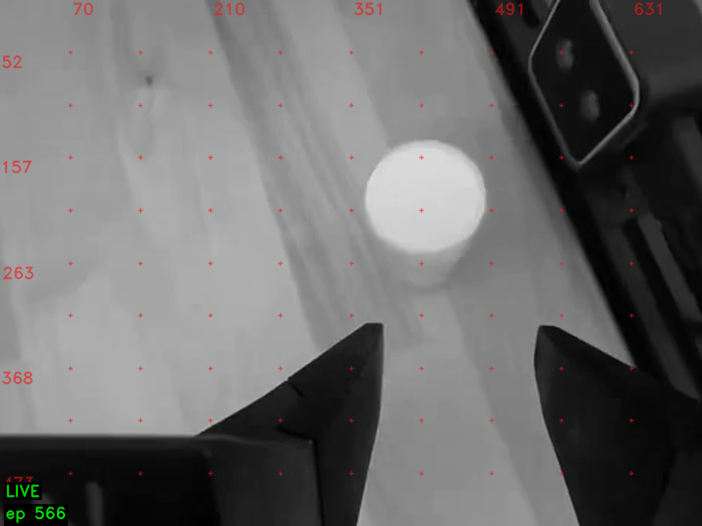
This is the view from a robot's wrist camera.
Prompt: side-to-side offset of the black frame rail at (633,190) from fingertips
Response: Right by 6.1 cm.

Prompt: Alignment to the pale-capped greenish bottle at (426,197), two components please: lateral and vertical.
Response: Left by 0.8 cm / up by 3.4 cm.

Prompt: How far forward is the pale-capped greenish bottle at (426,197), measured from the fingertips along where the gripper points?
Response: 0.5 cm.

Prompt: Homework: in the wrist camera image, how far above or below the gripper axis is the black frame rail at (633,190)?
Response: Up by 2.6 cm.

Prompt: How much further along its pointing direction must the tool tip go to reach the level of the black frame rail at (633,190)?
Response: 5.9 cm.

